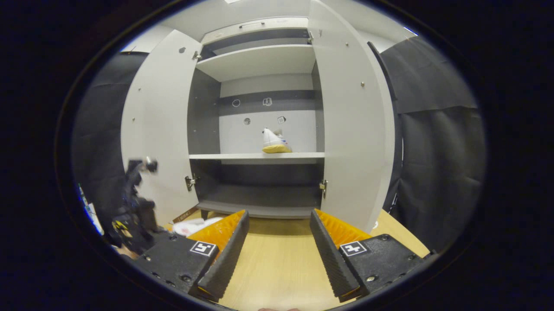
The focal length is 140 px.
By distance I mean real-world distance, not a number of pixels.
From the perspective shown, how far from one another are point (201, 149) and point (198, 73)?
1.319 feet

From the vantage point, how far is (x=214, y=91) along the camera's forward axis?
1.972ft

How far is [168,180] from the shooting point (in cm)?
33.0

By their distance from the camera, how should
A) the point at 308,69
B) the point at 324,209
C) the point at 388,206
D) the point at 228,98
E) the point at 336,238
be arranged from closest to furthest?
the point at 336,238 < the point at 324,209 < the point at 308,69 < the point at 228,98 < the point at 388,206

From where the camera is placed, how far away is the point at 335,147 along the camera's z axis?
0.930 feet

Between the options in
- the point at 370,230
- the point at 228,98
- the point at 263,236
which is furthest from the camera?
the point at 228,98

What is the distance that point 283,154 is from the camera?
0.398m

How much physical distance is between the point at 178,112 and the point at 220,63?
1.045ft

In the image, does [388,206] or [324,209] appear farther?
[388,206]

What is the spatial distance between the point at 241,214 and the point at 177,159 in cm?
39.1

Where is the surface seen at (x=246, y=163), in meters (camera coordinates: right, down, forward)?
(-0.153, 0.024, 0.666)

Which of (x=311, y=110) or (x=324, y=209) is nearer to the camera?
(x=324, y=209)

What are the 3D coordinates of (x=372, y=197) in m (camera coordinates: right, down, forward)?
(0.114, 0.053, 0.136)

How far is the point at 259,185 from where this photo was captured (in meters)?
0.634

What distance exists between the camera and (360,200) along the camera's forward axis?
0.164 metres

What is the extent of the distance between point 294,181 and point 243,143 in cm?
33.5

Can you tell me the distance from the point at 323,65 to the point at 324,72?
2.9 centimetres

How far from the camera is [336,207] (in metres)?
0.256

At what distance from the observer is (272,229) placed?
1.543 ft

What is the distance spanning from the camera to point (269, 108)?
2.143ft

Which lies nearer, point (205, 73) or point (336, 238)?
point (336, 238)

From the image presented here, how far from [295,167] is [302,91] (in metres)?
0.433

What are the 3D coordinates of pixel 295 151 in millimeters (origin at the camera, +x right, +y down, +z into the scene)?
(83, -40, 674)
